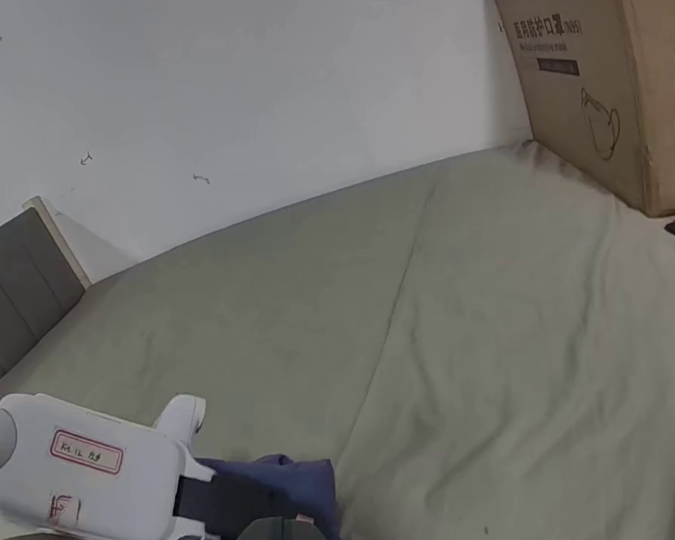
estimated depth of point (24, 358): 38.0 in
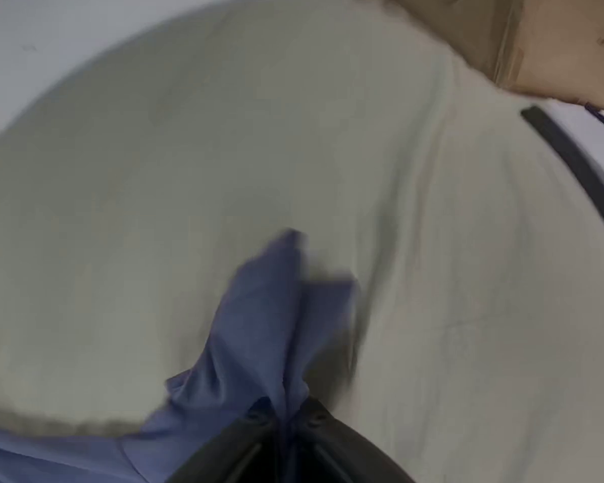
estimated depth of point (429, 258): 6.7 in
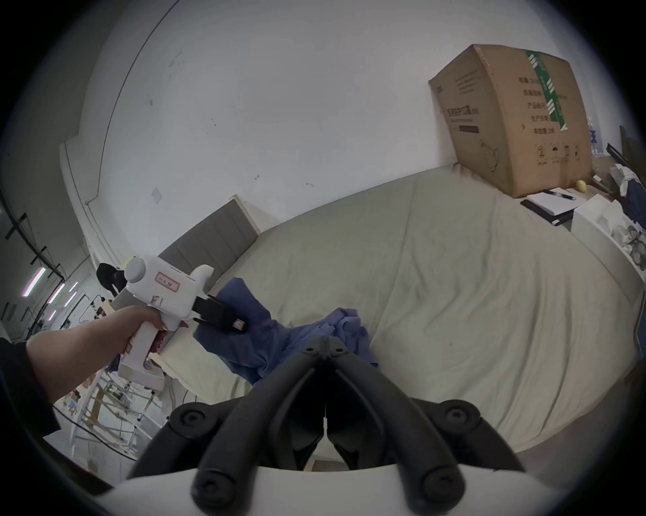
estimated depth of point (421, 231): 19.8 in
